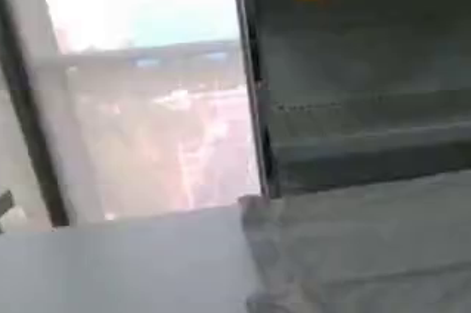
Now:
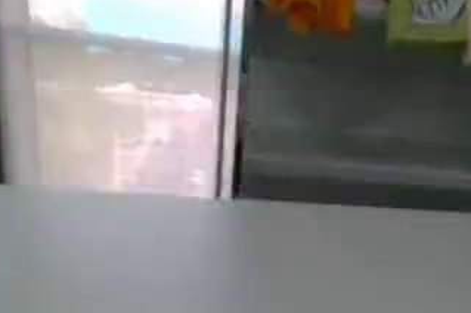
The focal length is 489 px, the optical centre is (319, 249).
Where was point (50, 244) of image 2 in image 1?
[35, 299]
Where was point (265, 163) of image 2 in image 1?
[294, 149]
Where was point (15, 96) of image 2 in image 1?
[59, 129]
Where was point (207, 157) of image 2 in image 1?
[249, 150]
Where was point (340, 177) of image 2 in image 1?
[382, 147]
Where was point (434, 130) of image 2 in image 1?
out of view
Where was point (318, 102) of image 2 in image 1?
[349, 70]
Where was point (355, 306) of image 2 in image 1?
out of view
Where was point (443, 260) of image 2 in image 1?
out of view
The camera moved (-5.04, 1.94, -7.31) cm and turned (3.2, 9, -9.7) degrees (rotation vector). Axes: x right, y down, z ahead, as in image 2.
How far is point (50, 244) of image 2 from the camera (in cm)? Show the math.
Match in image 1: (35, 299)
Lens distortion: small
Corrected for the turn = (35, 299) rotated by (-3.2, -9, 9.7) degrees = (-88, 272)
Shift in x = -88 - 50 = -138 px
Pixels from centre = -88 - 319 = -407 px
Depth = (focal length * move right - pixels from centre * move ahead) / shift = (489 * (-5.04) - (-407) * (-7.31)) / (-138) = (-2464.56 - 2975.17) / (-138) = -5439.73 / (-138) = 39.4 cm
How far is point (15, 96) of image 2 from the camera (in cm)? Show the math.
Match in image 1: (59, 129)
Lens distortion: small
Corrected for the turn = (59, 129) rotated by (-3.2, -9, 9.7) degrees = (-19, 95)
Shift in x = -19 - 15 = -34 px
Pixels from centre = -19 - 319 = -338 px
Depth = (focal length * move right - pixels from centre * move ahead) / shift = (489 * (-5.04) - (-338) * (-7.31)) / (-34) = (-2464.56 - 2470.78) / (-34) = -4935.34 / (-34) = 145.2 cm
